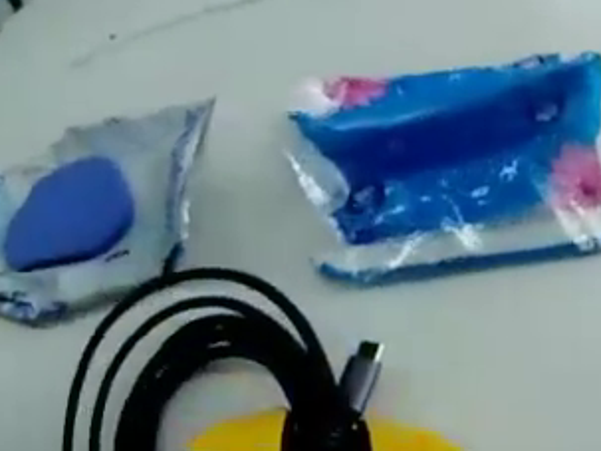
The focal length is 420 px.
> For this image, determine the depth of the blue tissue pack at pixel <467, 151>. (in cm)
around 15.6 centimeters
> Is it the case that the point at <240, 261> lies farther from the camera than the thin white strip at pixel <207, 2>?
no
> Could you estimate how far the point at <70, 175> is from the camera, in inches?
around 9.3 inches
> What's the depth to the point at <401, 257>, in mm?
around 156 millimeters
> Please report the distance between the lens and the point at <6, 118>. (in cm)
around 36.4 centimeters
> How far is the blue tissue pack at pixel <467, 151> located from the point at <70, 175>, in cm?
around 22.5 centimeters
